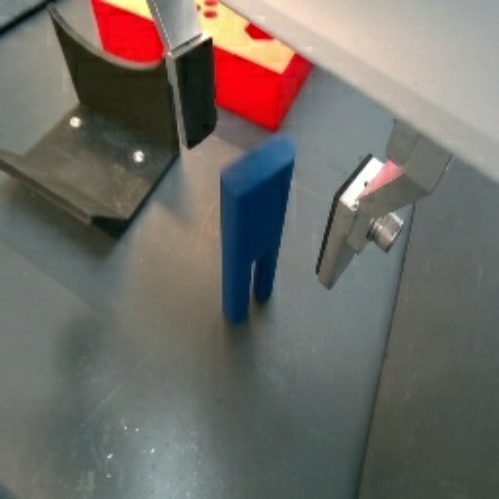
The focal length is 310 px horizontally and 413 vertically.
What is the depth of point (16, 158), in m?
0.251
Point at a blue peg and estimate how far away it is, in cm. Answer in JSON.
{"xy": [256, 190], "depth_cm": 13.9}
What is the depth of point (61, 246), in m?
0.239
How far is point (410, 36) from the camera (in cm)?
6.2
